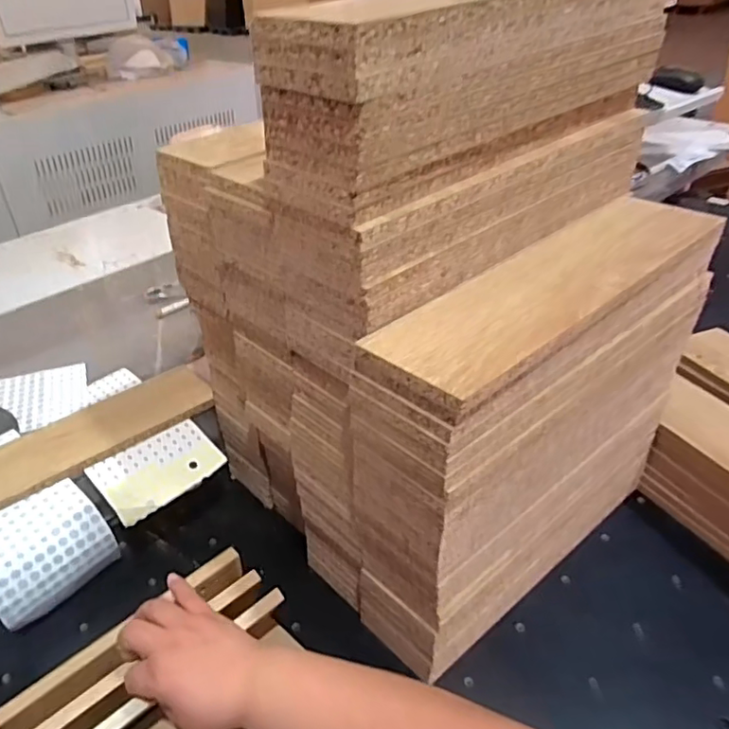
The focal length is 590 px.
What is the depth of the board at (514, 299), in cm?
46.4
